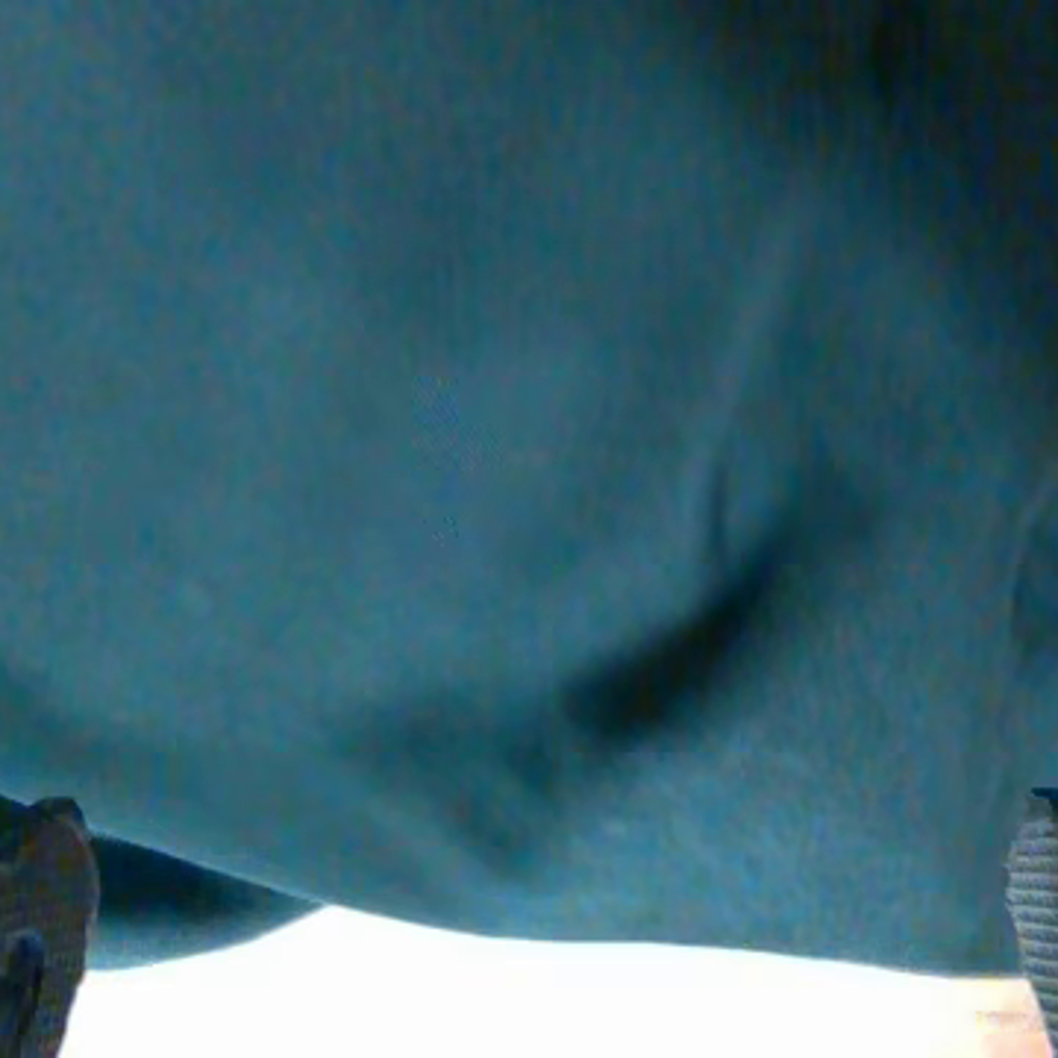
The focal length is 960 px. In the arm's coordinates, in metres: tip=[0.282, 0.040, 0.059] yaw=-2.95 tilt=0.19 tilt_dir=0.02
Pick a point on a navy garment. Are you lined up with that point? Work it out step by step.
Navy garment: pixel (477, 451)
Spot straight below the gripper: (624, 574)
Error right in the image ≈ -0.025 m
Error up in the image ≈ 0.019 m
Image right, in the arm's axes = (cos(yaw), sin(yaw)) = (cos(-2.95), sin(-2.95)) = (-0.982, -0.190)
Image up, in the arm's axes = (-sin(yaw), cos(yaw)) = (0.190, -0.982)
Move = error right * image right + error up * image up = -0.025 * (-0.982, -0.190) + 0.019 * (0.190, -0.982) = (0.028, -0.014) m
Target = tip + move = (0.282, 0.040) + (0.028, -0.014) = (0.310, 0.026) m
Length of the move = sqrt(0.028^2 + (-0.014)^2) = 0.031 m
Lined up (within 0.02 m)? 0.031 >= 0.02, so no
